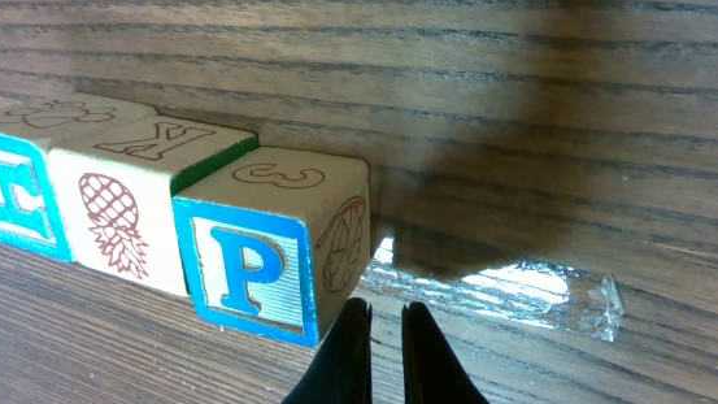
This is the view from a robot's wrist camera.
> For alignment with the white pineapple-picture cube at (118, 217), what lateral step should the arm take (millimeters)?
58 millimeters left
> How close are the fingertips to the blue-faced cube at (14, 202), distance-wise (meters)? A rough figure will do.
0.09 meters
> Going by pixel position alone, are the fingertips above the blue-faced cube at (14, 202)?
no
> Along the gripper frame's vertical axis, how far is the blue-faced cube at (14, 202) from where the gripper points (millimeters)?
25 millimeters up
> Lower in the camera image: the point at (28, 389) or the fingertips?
the point at (28, 389)
